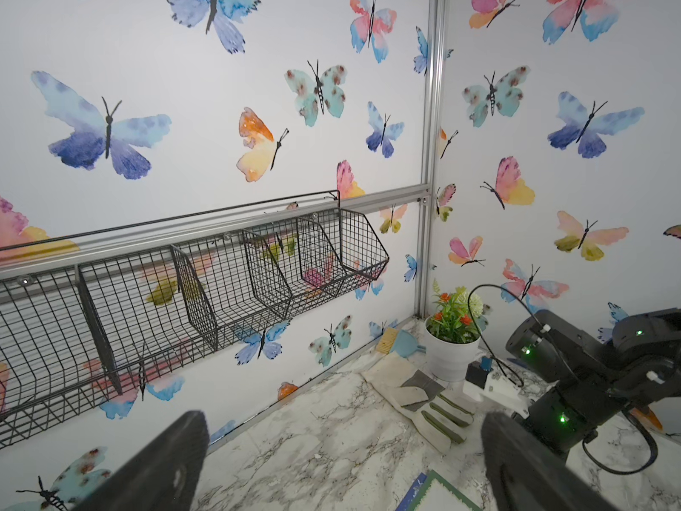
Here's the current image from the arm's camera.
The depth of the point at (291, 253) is 23.6 inches.
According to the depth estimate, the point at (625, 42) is 20.4 inches from the camera.
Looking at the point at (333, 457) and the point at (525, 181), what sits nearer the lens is the point at (333, 457).
